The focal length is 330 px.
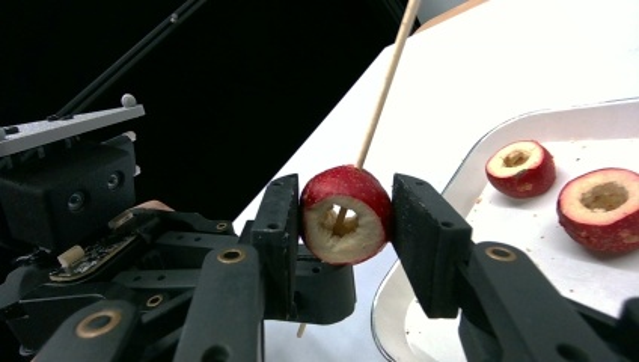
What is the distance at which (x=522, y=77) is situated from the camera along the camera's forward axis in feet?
0.792

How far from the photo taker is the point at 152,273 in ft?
0.408

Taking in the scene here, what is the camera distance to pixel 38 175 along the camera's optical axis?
0.116 metres

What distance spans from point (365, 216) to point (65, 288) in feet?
0.367

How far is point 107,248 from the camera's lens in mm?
133

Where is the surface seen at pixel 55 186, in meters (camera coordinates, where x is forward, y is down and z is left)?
(0.113, 0.002, 0.091)

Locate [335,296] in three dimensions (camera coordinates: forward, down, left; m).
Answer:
(0.109, 0.038, -0.005)

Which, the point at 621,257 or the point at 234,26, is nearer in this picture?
the point at 621,257

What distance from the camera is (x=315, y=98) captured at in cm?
137.1

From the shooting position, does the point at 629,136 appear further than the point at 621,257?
Yes

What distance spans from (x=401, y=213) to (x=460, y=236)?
0.074ft

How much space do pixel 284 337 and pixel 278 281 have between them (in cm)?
17.3

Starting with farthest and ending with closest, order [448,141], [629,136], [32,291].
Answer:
[448,141] → [629,136] → [32,291]

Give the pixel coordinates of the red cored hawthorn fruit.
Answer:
(345, 213)

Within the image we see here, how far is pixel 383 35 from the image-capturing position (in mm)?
1446

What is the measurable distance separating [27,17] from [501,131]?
4.208 ft

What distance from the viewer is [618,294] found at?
0.111 m

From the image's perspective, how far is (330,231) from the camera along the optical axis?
0.277 feet
